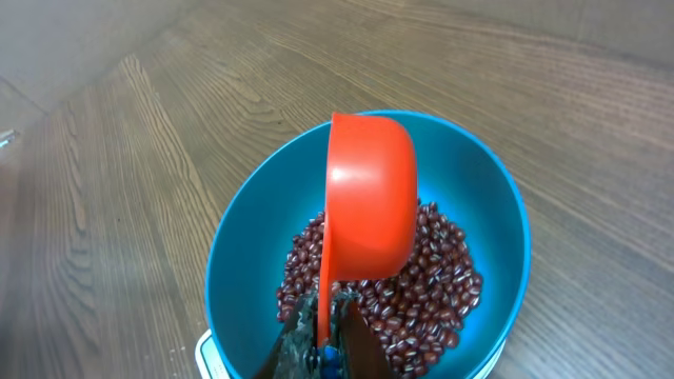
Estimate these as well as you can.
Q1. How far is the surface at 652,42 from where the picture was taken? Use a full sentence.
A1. The z-distance from the camera to the surface at 652,42 is 29.6 cm.

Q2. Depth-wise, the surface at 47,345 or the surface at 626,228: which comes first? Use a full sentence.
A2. The nearer to the camera, of the surface at 47,345 and the surface at 626,228, is the surface at 626,228.

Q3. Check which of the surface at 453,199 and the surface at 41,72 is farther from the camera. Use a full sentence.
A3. Depth comparison of the surface at 453,199 and the surface at 41,72: the farther is the surface at 41,72.

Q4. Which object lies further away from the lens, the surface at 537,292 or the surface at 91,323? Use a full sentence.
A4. Of the two, the surface at 537,292 and the surface at 91,323, the farther is the surface at 91,323.

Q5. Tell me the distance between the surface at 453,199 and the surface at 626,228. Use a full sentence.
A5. From the surface at 453,199 to the surface at 626,228 it is 11.9 cm.

